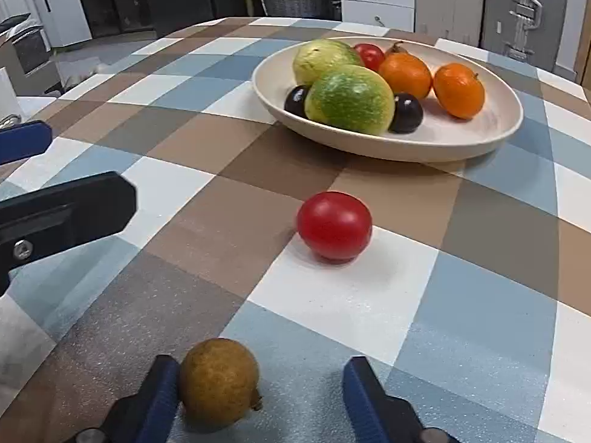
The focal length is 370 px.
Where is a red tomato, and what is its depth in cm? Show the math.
Location: (334, 226)
Edges: (313, 195), (358, 255)
Span in the image = √((358 - 313)² + (255 - 195)²) = 75 px
True span ≈ 3.1 cm
Depth = focal length × true span / span in the image = 370 × 3.1 / 75 = 15.3 cm
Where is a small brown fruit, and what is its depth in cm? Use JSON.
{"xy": [220, 390], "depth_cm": 11.0}
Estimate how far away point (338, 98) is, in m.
0.177
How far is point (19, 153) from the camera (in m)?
0.157
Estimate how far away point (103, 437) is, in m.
0.073
